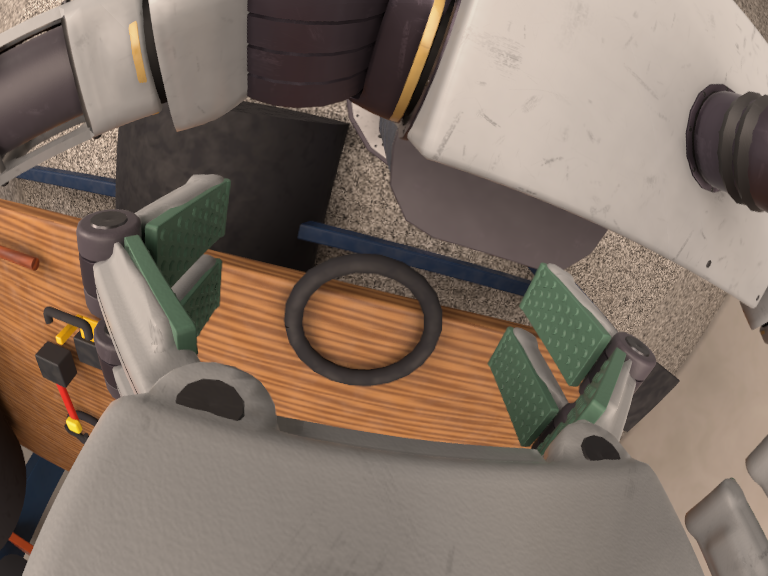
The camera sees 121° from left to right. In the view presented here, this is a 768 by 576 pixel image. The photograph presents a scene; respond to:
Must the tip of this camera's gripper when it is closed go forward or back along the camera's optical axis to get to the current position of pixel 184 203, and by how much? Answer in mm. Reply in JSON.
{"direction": "back", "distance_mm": 47}

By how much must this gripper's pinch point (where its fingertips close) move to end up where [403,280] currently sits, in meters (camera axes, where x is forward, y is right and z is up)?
(0.516, 0.037, 0.012)

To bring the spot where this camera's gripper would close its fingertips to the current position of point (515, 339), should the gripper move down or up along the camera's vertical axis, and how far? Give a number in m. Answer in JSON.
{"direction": "down", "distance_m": 0.022}

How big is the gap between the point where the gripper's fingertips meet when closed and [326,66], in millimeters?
140

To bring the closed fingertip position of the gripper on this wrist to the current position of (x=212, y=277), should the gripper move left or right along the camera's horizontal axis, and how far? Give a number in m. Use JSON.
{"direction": "left", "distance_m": 0.056}

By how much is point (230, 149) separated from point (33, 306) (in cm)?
74.4

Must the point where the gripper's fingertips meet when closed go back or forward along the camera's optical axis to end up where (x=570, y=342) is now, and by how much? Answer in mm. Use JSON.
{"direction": "back", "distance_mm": 28}

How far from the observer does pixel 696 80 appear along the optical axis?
12.4 centimetres

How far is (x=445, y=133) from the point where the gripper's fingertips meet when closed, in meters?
0.073

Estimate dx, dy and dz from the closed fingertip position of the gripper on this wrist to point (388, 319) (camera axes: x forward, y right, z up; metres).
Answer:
(0.601, 0.012, -0.065)

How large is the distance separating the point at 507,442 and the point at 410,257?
701 mm

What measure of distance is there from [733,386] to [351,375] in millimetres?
2521

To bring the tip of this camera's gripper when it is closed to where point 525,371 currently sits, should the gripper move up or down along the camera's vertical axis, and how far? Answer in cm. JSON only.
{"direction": "down", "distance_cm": 3.2}

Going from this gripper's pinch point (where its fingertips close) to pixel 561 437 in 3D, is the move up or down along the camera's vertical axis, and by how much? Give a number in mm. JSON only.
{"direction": "down", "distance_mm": 25}

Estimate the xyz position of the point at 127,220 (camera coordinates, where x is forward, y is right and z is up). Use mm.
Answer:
(65, -56, 15)

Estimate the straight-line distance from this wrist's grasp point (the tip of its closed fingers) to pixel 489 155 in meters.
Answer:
0.080

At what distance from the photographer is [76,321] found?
52.0 cm

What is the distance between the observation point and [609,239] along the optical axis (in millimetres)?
1521

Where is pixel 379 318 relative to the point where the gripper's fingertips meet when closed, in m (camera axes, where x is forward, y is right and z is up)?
(0.599, -0.006, -0.063)

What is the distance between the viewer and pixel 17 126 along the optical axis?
109 millimetres
